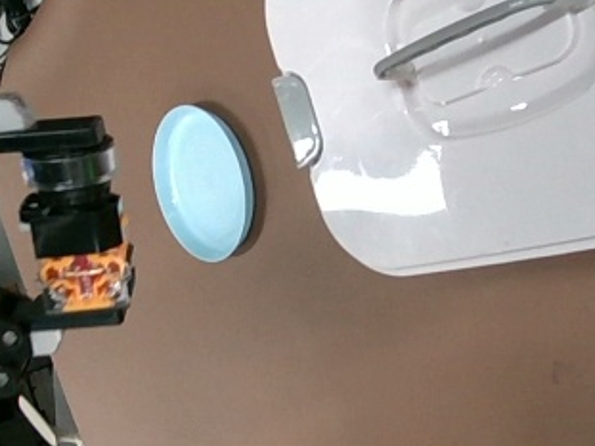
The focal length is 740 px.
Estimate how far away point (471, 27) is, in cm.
35.4
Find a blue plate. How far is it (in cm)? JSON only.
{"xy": [203, 175], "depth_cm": 87.3}
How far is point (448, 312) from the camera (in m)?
0.651
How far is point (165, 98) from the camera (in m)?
0.910
